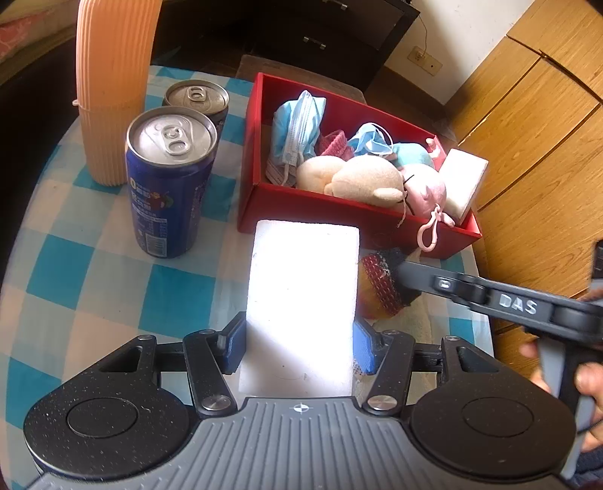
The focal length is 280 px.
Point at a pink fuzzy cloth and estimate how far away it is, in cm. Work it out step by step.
Position in the image: (334, 145)
Opposite edges: (317, 140), (350, 147)
Size in the image = sqrt((350 - 317)^2 + (147 - 140)^2) = 34 px
Physical size ≈ 3.7 cm
Distance from the camera = focal length * physical size / size in the image = 280 * 3.7 / 34 = 30.5 cm
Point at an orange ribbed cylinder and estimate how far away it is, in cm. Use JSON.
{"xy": [122, 46], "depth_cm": 11.0}
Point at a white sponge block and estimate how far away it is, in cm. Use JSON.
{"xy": [304, 266], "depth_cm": 13.8}
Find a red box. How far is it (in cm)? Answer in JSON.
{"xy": [262, 199], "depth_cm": 21.0}
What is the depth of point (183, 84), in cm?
18.5
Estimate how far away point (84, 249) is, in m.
0.182
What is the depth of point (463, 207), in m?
0.300
